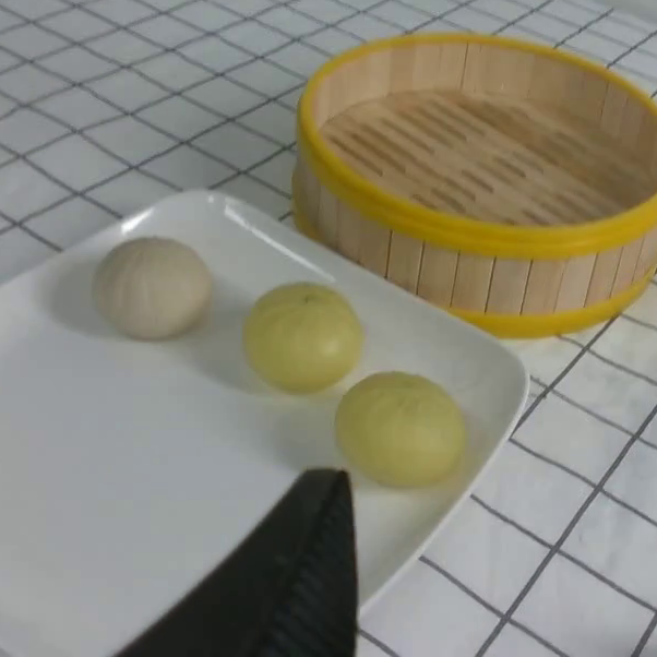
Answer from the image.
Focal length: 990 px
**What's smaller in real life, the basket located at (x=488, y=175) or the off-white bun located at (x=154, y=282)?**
the off-white bun

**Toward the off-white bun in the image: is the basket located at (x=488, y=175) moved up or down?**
down

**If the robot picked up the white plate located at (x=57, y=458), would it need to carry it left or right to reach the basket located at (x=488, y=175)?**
right

